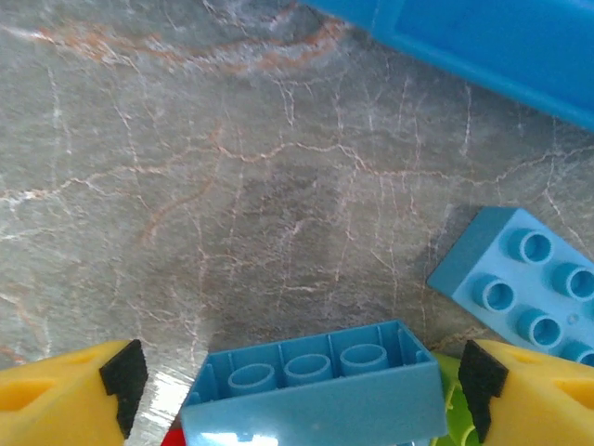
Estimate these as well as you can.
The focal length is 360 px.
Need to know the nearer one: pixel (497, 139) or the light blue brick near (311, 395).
the light blue brick near (311, 395)
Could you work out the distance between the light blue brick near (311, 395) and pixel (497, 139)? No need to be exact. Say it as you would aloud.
ten centimetres
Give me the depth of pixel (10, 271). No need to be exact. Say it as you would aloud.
eleven centimetres
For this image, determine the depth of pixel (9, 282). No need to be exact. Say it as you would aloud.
eleven centimetres
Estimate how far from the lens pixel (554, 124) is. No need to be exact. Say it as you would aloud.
twelve centimetres
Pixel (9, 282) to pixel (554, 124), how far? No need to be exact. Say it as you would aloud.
eighteen centimetres
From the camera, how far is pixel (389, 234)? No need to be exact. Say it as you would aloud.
twelve centimetres
